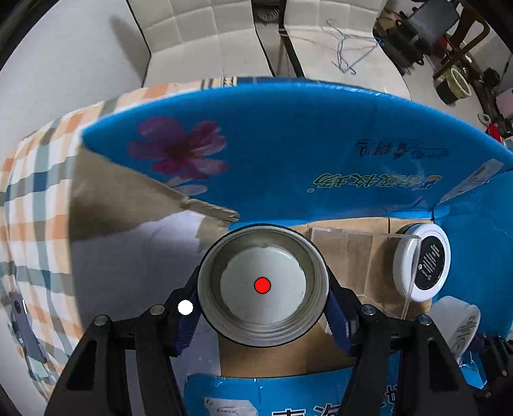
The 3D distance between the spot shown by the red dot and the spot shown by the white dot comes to 3.6 centimetres.
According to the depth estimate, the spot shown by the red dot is 9.0 centimetres from the camera.
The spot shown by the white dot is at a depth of 7.4 centimetres.
